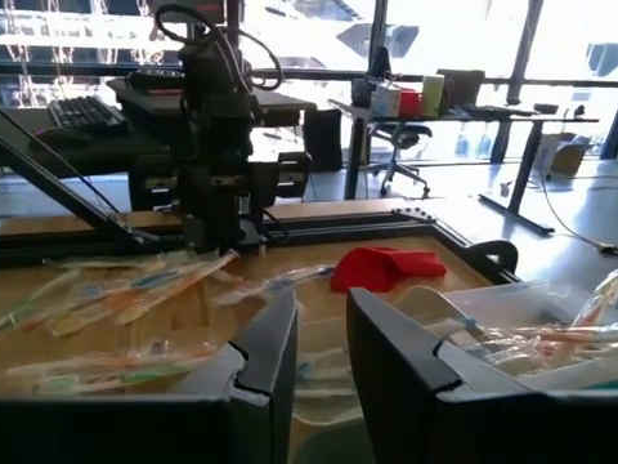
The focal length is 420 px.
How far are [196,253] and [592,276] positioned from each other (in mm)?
2644

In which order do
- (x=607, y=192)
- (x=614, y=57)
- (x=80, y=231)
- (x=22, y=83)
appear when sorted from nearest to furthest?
1. (x=80, y=231)
2. (x=22, y=83)
3. (x=607, y=192)
4. (x=614, y=57)

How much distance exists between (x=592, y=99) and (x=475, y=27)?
1697 mm

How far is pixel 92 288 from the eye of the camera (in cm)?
51.1

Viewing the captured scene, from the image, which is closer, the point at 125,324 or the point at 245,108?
the point at 245,108

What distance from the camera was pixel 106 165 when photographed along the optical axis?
90.3 cm

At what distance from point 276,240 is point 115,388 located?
0.34 metres

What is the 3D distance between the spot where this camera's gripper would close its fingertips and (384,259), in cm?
48.8

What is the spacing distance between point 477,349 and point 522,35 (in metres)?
4.55

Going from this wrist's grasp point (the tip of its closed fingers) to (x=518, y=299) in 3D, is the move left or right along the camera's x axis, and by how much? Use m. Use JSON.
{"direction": "right", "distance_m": 0.225}

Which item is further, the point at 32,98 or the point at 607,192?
the point at 607,192

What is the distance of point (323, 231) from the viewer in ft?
2.32

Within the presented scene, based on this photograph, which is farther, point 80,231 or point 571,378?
point 80,231

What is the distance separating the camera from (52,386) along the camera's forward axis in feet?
1.20

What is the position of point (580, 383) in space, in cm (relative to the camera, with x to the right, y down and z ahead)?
(22.0, 12.3, 34.8)

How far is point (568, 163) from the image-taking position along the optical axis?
13.940 feet

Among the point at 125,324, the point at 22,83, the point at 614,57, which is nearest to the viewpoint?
the point at 125,324

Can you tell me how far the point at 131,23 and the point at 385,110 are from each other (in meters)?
2.12

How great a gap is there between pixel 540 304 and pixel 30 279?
24.91 inches

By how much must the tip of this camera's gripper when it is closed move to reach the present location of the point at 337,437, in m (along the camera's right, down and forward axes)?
(0.014, 0.119, 0.170)

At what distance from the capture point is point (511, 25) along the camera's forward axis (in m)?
3.94

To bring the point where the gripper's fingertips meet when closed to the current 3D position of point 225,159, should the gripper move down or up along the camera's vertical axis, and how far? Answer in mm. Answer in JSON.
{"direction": "up", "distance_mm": 94}

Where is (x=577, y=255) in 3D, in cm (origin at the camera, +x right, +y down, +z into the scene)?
(171.3, 15.3, 274.2)

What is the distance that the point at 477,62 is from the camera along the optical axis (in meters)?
3.98

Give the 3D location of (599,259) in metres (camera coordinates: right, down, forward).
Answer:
(1.821, 0.174, 2.699)

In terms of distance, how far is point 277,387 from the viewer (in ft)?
0.21

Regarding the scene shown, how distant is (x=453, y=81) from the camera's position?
8.421 ft
